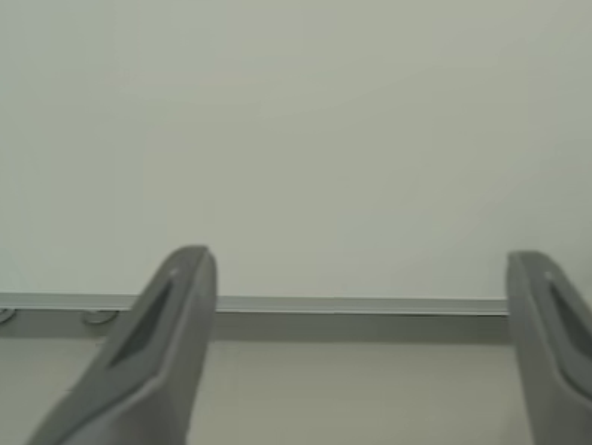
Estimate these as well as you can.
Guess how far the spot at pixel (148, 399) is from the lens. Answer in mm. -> 85
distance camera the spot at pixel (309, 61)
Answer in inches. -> 22.6
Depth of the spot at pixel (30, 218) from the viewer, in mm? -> 681
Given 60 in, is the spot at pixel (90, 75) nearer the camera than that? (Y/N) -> Y
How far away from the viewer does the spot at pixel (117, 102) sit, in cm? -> 60.7
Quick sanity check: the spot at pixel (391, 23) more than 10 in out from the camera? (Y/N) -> Y
